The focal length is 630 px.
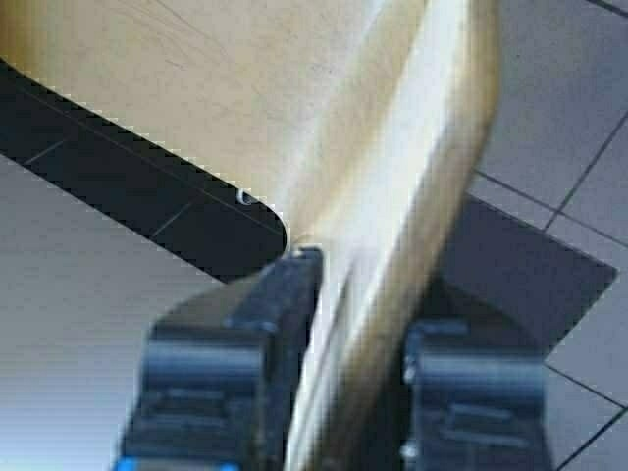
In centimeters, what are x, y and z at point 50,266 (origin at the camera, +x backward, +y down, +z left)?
(-93.3, 7.3, 43.4)

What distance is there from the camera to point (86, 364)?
2.781ft

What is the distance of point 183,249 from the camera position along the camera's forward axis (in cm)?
106.8

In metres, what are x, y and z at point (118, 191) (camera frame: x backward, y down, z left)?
(-1.098, -0.045, 0.392)

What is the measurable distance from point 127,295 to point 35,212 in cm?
20.7

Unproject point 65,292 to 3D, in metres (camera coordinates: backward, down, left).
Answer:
(-0.912, 0.109, 0.403)

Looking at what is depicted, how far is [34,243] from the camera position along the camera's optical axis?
3.117 feet

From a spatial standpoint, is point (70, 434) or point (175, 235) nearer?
point (70, 434)

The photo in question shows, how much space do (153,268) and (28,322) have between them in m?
0.21

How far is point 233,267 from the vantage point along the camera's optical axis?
3.562ft

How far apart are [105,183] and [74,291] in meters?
0.25

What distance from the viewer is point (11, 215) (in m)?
0.97

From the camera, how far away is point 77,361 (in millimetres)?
845

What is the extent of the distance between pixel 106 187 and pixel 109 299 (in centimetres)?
24.5

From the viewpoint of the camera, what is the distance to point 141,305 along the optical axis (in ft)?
3.12

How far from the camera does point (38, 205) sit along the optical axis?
3.297 feet

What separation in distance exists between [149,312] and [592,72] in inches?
27.74

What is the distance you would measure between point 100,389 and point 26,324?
138mm

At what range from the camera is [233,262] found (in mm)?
1093
